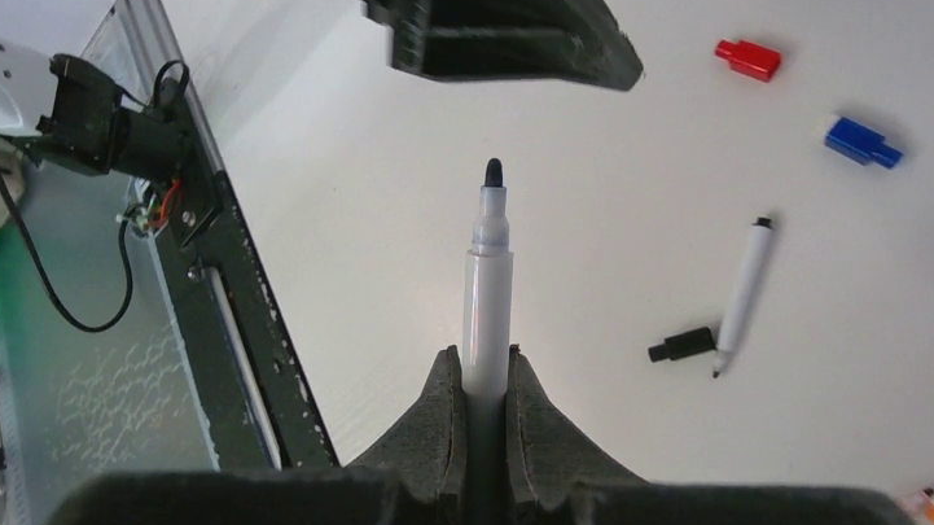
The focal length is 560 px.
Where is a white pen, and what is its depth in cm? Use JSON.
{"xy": [731, 328], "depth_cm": 28.8}
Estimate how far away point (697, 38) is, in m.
0.324
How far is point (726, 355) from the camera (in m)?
0.289
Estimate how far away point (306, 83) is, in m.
0.499
